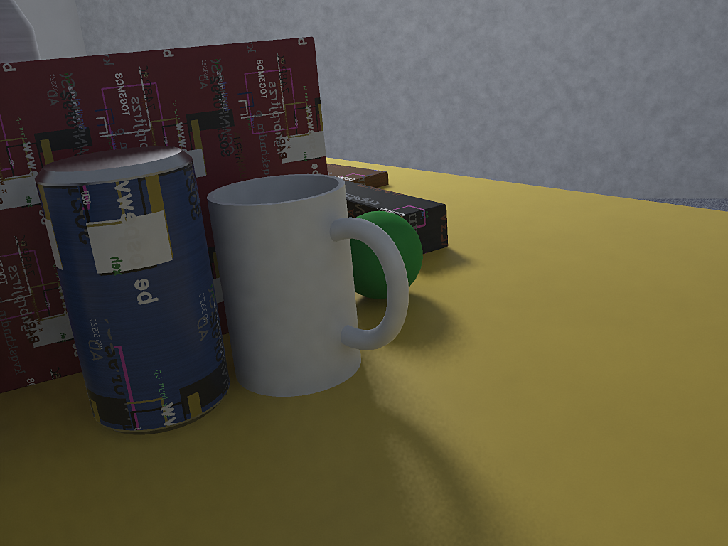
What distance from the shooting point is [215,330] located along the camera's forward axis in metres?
0.319

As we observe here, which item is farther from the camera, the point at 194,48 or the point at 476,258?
the point at 476,258

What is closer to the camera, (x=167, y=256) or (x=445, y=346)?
(x=167, y=256)

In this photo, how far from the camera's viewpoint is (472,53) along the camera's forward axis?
3.628 metres

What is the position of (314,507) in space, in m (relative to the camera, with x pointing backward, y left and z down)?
(-0.252, 0.018, 0.087)

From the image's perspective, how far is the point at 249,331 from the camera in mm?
325

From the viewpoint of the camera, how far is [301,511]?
25.0 cm

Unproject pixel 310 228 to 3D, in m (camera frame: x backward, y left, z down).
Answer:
(-0.308, 0.024, -0.020)

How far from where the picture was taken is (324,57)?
389.7 centimetres

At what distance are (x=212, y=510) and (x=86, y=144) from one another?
0.653ft

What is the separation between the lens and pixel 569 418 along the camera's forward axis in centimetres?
29.4

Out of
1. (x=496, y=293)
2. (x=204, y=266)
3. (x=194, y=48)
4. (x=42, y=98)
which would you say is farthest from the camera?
(x=496, y=293)

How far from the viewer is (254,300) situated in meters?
0.317

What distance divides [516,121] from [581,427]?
357.9 centimetres

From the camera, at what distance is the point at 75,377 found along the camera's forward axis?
371mm

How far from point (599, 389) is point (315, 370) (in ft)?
0.441

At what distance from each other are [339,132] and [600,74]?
4.849ft
